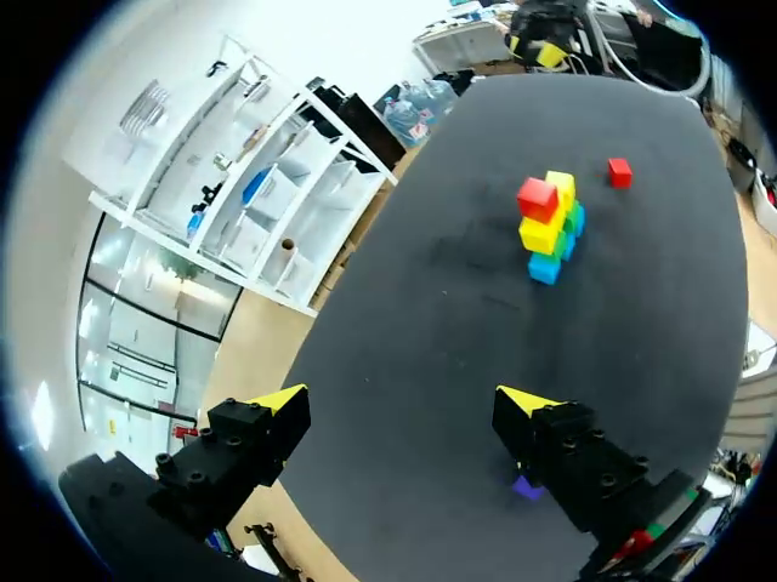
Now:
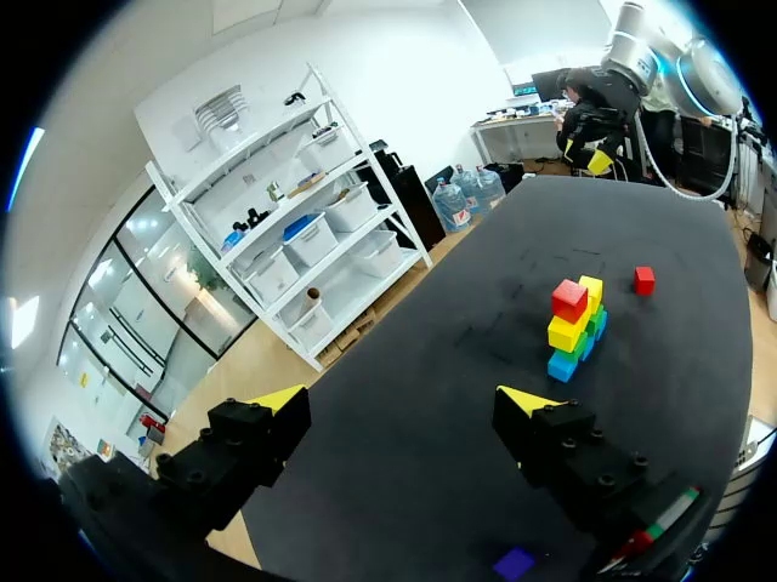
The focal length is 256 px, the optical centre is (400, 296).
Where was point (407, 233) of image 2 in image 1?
[365, 158]
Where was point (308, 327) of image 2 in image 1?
[293, 278]
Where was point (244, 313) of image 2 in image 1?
[230, 286]
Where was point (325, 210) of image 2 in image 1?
[277, 161]
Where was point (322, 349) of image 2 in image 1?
[312, 295]
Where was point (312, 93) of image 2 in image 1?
[233, 57]
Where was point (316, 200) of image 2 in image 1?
[265, 154]
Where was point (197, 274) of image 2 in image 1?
[174, 270]
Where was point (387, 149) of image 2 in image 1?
[326, 84]
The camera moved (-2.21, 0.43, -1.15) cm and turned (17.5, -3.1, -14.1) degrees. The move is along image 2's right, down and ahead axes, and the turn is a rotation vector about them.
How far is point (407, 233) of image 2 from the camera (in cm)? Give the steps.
Same point in image 1: (365, 158)
Lens distortion: too large to triangulate
Depth ~ 181.4 cm
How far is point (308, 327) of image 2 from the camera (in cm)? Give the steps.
Same point in image 1: (293, 278)
Lens distortion: small
Corrected for the turn = (293, 278) rotated by (-17.5, 3.1, 14.1) degrees = (306, 332)
Disparity in y = 332 - 327 = 5 px, too small to triangulate
Depth ~ 152.3 cm
